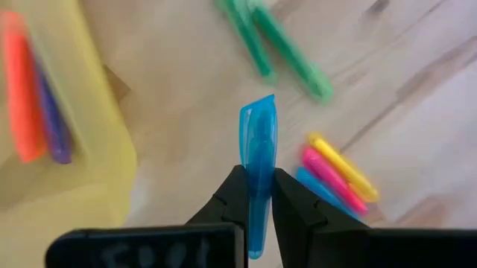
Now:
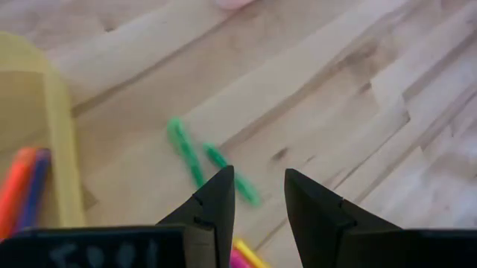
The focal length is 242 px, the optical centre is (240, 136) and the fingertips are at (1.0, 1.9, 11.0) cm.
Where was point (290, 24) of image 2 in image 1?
out of view
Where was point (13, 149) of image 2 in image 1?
out of view
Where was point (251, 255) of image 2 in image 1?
[336, 157]
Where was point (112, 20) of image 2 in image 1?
out of view
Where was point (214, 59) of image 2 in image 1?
out of view
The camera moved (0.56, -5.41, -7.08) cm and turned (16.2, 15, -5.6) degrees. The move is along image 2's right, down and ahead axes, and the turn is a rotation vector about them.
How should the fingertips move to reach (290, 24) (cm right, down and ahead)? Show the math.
Match in image 1: out of view, so can't triangulate
Estimated depth ≈ 25.4 cm
Right of the camera = (x − centre x) × depth / focal length = (290 − 240) × 25.4 / 242 = 5.2 cm
Down from the camera = (y − centre y) × depth / focal length = (24 − 136) × 25.4 / 242 = -11.8 cm
From the fingertips = (right, down, depth) − fingertips = (5.2, -11.8, 25.4) − (1.0, 1.9, 11.0) = (4.2, -13.7, 14.4) cm
Between the fingers? no
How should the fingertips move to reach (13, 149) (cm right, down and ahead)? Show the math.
Match in image 1: out of view, so can't triangulate
Estimated depth ≈ 17.6 cm
Right of the camera ≈ -16.7 cm
Down from the camera ≈ 1.0 cm
From the fingertips = (right, down, depth) − fingertips = (-16.7, 1.0, 17.6) − (1.0, 1.9, 11.0) = (-17.7, -0.9, 6.6) cm
Between the fingers? no
